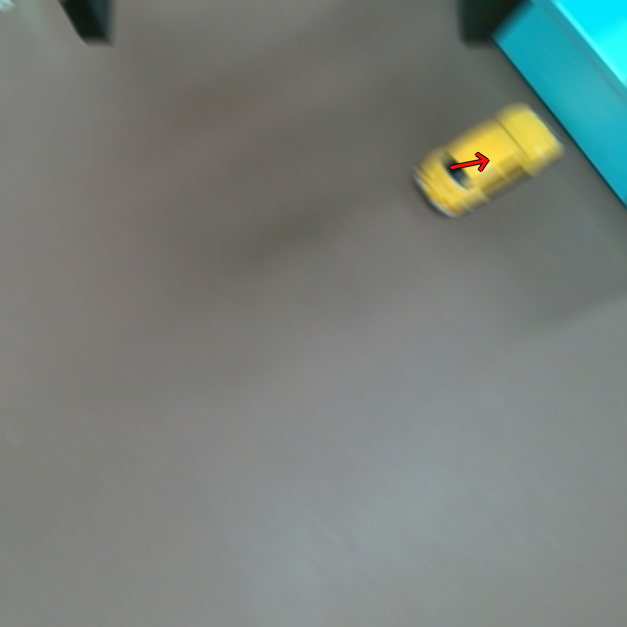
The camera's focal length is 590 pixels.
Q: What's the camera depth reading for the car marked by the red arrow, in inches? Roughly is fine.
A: 18in
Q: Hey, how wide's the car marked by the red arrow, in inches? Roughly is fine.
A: 2in
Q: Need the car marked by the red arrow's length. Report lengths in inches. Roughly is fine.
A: 4in
